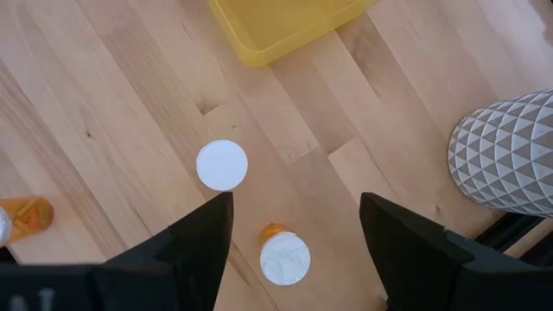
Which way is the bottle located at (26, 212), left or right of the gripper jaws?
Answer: left
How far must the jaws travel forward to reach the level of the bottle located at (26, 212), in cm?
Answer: about 11.9 centimetres
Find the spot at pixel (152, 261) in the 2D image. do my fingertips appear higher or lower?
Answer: higher
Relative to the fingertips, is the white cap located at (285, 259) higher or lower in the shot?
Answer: lower
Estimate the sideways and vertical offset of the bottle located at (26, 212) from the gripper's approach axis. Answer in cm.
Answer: 23.6 centimetres left, 7.9 centimetres down
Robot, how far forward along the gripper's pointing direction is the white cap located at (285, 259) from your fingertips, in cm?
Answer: about 10.2 centimetres
